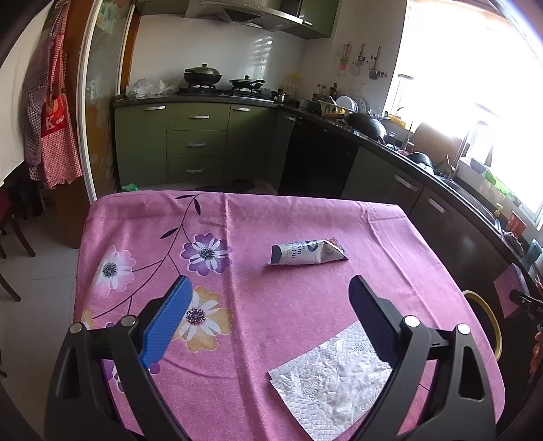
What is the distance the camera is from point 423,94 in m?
0.990

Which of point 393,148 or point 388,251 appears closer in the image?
point 388,251

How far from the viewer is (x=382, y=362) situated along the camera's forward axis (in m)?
0.164

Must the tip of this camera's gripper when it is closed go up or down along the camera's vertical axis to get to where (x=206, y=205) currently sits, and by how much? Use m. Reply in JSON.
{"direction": "up", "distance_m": 0.060}

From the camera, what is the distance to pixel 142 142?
1.242 m

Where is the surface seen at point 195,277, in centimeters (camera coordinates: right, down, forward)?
(-8.4, 6.3, 22.1)

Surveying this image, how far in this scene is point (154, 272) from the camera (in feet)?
0.688

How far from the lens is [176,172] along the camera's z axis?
59.70 inches

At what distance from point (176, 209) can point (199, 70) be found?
1582 mm

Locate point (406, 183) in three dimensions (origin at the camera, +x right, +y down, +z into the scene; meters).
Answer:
(0.580, -0.165, 0.735)

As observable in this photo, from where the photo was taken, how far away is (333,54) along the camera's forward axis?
1.438 m

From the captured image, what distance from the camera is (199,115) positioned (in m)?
1.327

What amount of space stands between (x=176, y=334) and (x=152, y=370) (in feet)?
0.149

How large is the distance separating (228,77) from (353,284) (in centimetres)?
211.2

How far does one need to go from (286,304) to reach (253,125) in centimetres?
160.7

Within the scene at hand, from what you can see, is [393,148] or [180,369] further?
[393,148]

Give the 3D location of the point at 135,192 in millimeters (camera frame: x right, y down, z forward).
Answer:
(-214, -48, 283)

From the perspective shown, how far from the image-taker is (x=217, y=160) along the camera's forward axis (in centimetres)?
161.4

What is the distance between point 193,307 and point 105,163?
1366 millimetres

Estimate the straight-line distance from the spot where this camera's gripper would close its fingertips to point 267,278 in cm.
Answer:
11.5

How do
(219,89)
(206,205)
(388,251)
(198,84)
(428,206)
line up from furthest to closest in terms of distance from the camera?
1. (219,89)
2. (198,84)
3. (428,206)
4. (388,251)
5. (206,205)

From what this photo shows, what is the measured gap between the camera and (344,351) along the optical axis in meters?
0.175

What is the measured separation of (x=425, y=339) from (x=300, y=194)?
57.19 inches

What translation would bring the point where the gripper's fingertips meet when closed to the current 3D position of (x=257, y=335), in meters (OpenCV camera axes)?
(-0.012, 0.075, 0.050)

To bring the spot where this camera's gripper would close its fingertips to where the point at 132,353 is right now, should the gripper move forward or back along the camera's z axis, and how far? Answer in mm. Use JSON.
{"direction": "back", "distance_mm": 82}

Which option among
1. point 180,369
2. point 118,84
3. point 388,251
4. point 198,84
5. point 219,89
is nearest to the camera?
point 180,369
